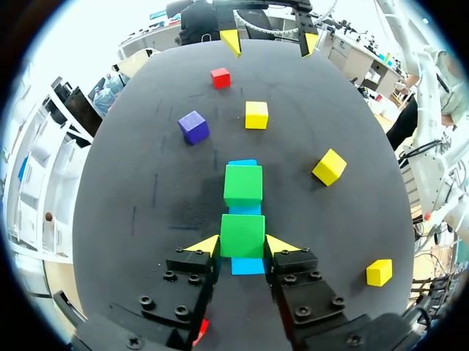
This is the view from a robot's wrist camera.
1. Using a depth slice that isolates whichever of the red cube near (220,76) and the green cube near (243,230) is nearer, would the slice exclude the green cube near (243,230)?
no
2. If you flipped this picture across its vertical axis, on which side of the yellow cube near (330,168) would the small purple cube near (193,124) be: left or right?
right
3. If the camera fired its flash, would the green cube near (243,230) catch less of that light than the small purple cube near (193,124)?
no
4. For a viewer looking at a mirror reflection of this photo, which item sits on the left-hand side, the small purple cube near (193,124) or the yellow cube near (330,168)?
the yellow cube
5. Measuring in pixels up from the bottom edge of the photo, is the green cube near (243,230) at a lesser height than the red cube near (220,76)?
yes
